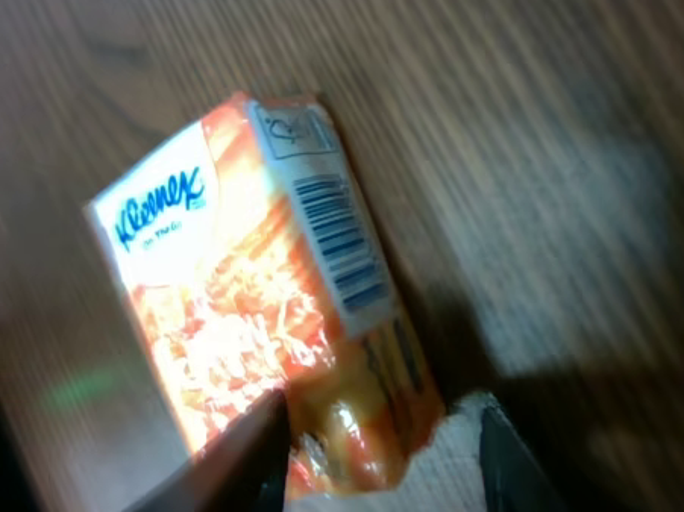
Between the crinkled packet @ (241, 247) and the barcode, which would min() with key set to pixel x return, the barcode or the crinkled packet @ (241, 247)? the crinkled packet
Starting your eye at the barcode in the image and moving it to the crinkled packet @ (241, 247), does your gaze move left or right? left
